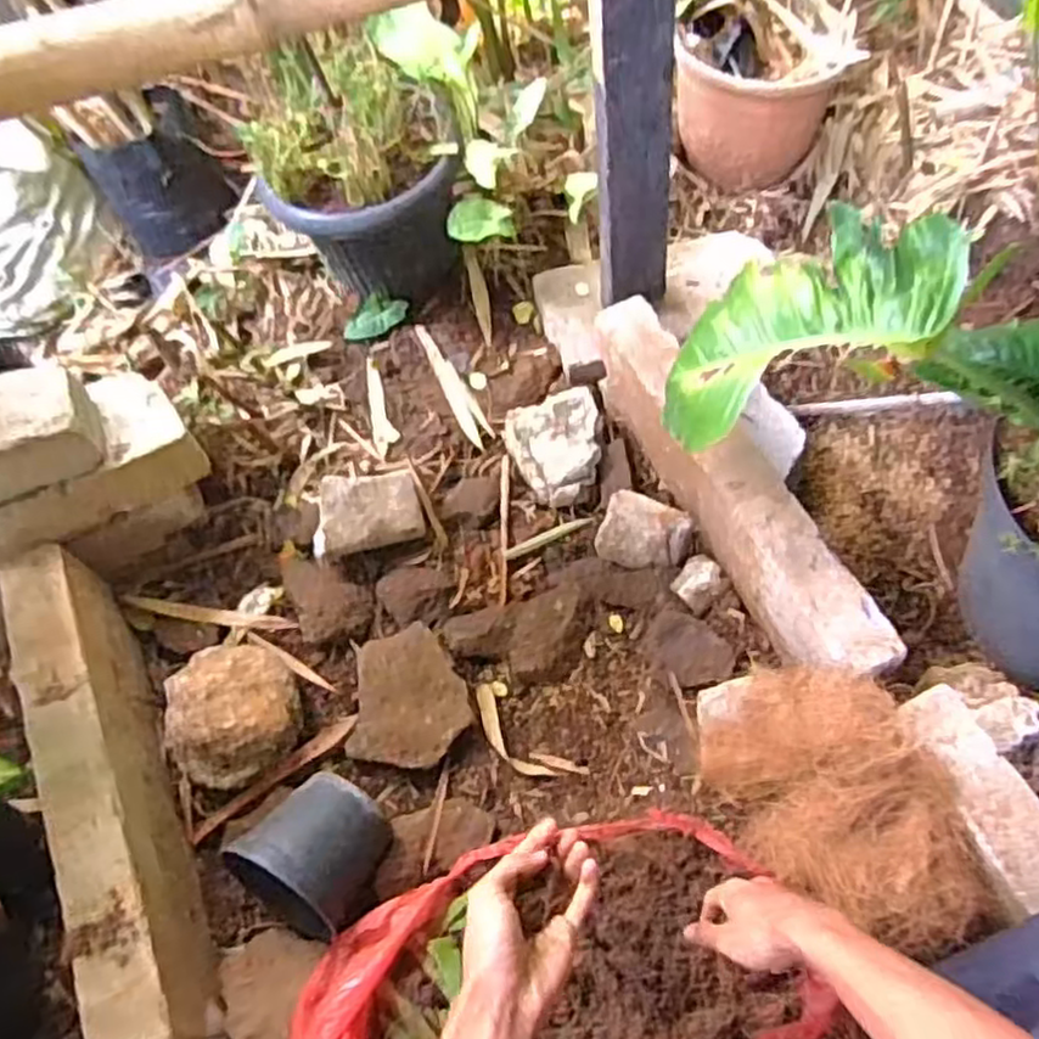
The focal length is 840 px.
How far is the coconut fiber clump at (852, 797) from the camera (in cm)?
84.6
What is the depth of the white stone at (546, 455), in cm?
115.7
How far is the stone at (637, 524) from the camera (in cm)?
107.8
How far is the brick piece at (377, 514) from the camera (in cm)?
110.8
